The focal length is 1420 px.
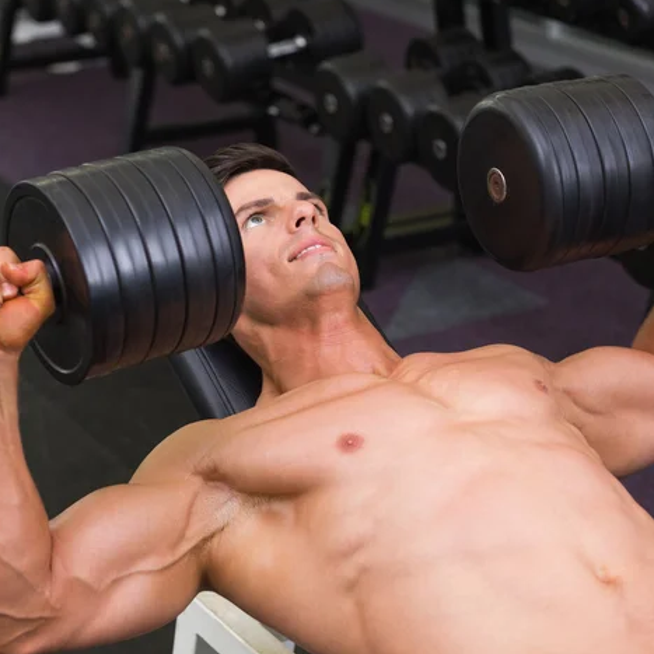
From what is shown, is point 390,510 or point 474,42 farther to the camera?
point 474,42

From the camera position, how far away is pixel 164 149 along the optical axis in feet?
5.09

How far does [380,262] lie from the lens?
12.4 feet

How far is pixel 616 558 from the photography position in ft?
4.78

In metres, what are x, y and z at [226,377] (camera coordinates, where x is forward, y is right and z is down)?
(1.89, -0.13, 0.07)

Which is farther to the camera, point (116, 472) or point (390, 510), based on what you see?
point (116, 472)

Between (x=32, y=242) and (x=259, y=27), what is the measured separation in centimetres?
237

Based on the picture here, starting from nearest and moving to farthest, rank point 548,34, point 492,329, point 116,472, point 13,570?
point 13,570, point 116,472, point 492,329, point 548,34

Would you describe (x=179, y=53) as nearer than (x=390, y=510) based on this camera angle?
No

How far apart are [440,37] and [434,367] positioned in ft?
6.86

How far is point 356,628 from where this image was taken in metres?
1.44

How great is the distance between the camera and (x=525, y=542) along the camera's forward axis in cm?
144

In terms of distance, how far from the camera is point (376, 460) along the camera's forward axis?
1503mm

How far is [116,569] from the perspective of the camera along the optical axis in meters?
1.44

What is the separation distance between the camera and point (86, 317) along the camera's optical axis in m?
1.40

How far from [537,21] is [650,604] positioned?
4.36 meters

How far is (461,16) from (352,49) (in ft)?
1.03

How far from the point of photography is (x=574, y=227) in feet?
5.52

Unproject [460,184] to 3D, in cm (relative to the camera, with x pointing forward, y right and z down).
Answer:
(182, 17, -18)

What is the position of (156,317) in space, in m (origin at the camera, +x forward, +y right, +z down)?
(1.42, -0.17, -0.01)

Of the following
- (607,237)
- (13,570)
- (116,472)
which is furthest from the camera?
(116,472)

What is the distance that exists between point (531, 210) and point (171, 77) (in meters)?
2.33

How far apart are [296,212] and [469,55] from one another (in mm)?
1941
